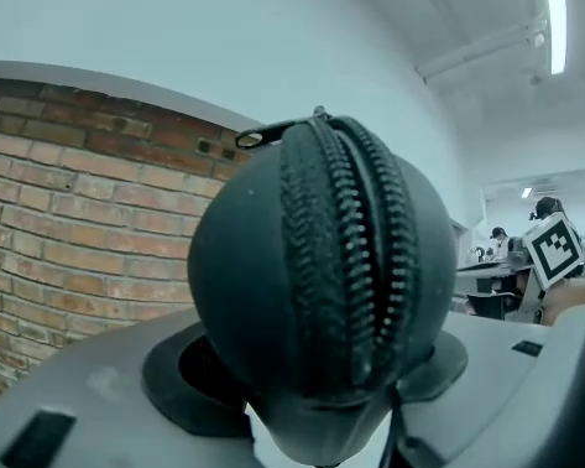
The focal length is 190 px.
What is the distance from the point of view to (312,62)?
0.49m

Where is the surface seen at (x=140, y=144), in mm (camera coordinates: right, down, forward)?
(-404, -219, 382)

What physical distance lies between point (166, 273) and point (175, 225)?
124 millimetres

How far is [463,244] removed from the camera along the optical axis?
7.074ft

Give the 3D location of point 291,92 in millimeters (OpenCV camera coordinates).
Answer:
(-9, -416, 459)

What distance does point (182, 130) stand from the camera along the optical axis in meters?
0.43

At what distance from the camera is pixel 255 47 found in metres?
0.38

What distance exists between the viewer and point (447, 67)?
99.4cm

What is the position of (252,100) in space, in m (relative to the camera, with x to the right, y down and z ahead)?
(-0.106, -0.334, 0.399)

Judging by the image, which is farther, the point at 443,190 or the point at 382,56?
the point at 443,190

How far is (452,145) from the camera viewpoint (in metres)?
1.64

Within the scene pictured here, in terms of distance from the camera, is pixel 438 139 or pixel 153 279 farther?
pixel 438 139

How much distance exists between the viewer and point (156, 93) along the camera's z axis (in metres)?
0.30

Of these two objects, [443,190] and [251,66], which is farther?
[443,190]

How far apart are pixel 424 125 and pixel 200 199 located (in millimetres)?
1593

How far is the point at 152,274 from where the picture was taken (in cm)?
42.5

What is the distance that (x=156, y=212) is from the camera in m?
0.42

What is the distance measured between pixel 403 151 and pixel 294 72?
72.1 centimetres

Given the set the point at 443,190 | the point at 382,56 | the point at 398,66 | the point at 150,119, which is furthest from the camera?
the point at 443,190

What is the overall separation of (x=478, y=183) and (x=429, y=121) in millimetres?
1827

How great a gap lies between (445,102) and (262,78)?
287.1 centimetres

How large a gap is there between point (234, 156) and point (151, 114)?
0.27 metres

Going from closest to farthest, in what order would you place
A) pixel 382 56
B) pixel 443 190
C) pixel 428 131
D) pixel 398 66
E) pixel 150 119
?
pixel 150 119, pixel 382 56, pixel 398 66, pixel 428 131, pixel 443 190
